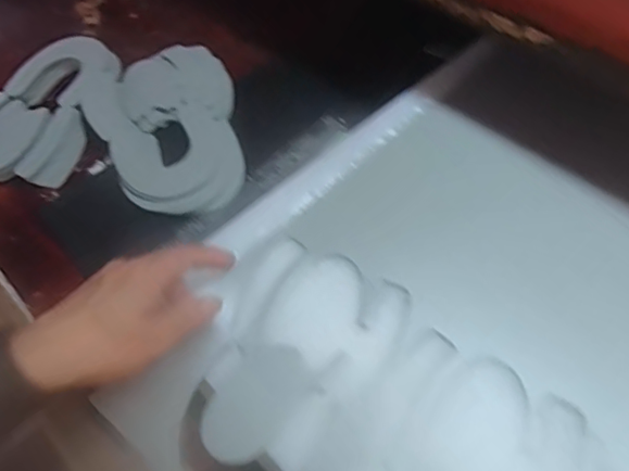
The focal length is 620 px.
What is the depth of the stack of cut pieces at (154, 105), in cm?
55.9
